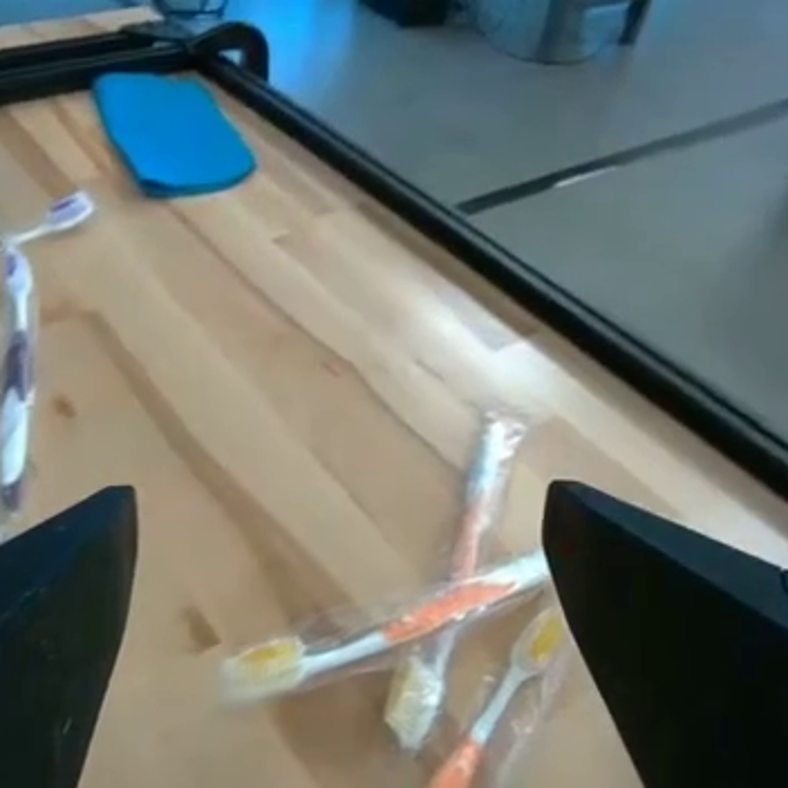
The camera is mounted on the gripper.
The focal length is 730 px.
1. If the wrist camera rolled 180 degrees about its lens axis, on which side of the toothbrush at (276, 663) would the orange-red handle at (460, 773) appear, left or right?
left
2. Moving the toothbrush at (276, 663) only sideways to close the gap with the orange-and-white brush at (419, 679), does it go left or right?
right
